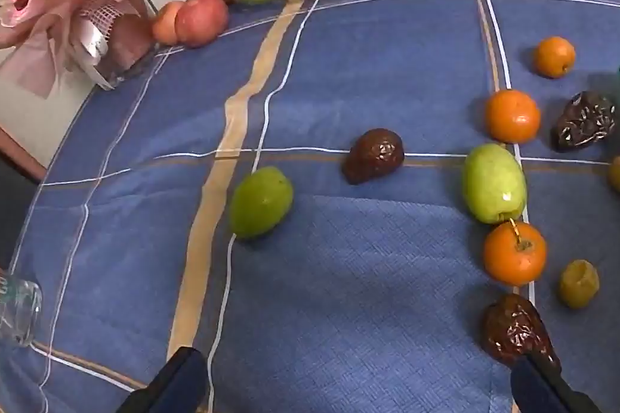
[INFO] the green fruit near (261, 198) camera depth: 23 centimeters.
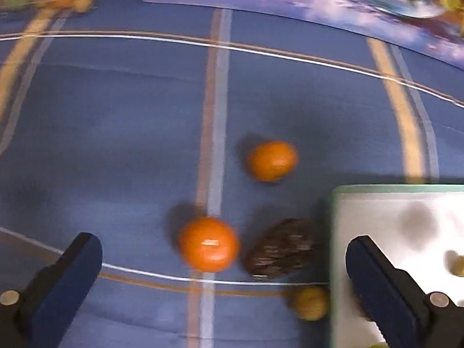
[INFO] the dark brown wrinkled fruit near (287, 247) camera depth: 19 centimeters.
